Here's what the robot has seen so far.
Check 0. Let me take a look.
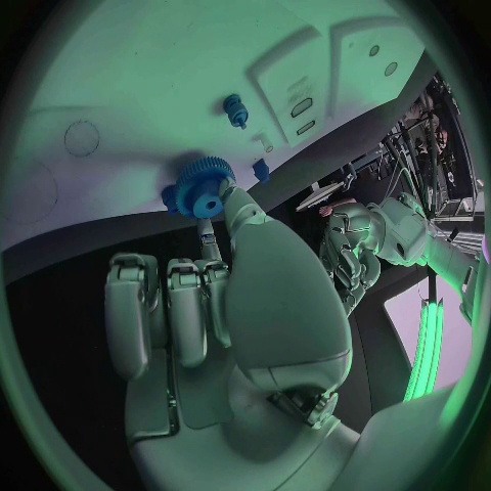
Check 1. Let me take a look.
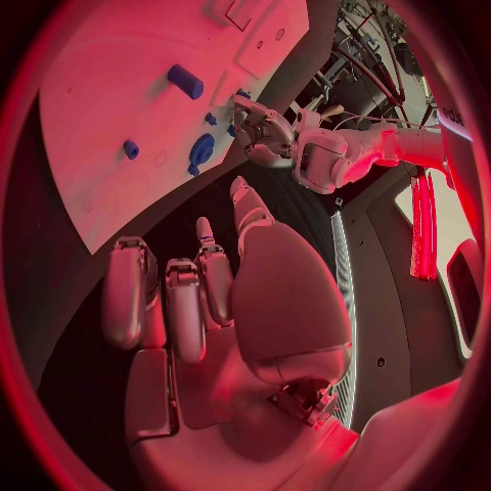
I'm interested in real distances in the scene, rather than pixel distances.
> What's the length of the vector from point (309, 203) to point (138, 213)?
It's about 232.2 centimeters.
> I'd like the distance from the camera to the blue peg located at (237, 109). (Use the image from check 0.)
It's roughly 7.8 centimeters from the lens.
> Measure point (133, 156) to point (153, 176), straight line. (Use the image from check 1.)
The distance is about 9.5 centimeters.
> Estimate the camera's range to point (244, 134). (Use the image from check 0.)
It's about 11.9 centimeters away.
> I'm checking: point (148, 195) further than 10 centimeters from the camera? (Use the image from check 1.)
Yep.
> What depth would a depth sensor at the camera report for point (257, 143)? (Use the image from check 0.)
That's 14.3 centimeters.
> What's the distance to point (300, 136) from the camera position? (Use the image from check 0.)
Its depth is about 14.5 centimeters.
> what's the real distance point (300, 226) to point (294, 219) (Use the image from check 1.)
13.9 centimeters or so.
